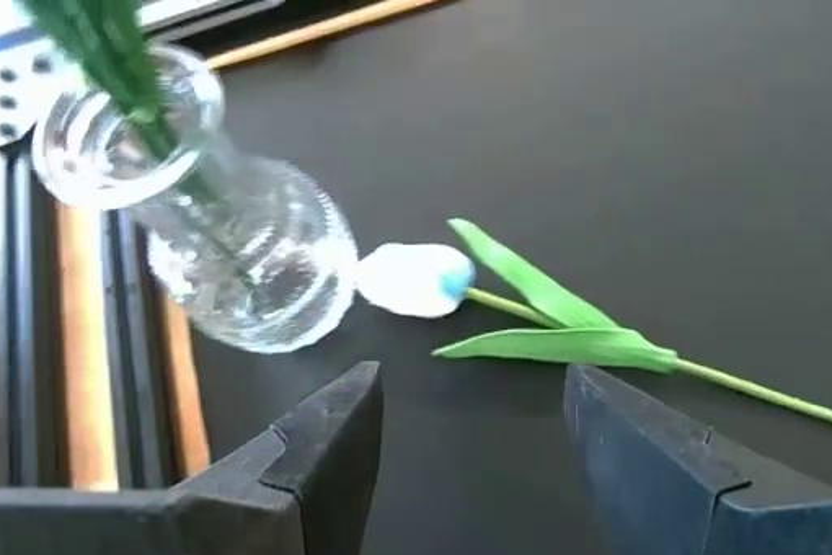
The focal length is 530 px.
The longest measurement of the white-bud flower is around 0.051 m.
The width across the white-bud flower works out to 0.033 m.
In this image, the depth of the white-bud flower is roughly 0.229 m.
